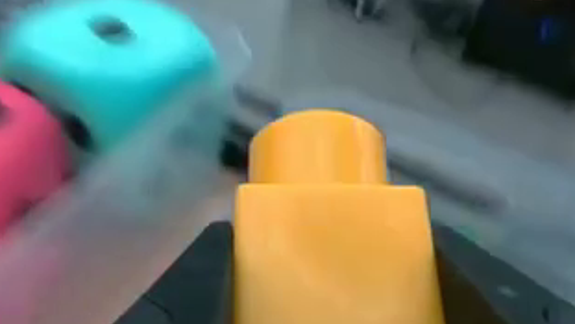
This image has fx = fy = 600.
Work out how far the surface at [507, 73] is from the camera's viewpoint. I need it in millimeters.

It's roughly 2131 millimeters from the lens.

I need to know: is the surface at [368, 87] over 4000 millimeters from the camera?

no

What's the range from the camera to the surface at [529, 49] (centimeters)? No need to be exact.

Around 207 centimeters.

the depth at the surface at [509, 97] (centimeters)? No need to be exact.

It's roughly 202 centimeters from the lens.

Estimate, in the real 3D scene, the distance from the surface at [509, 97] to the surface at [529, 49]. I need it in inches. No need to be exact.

About 8 inches, straight-line.

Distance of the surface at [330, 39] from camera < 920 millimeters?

no

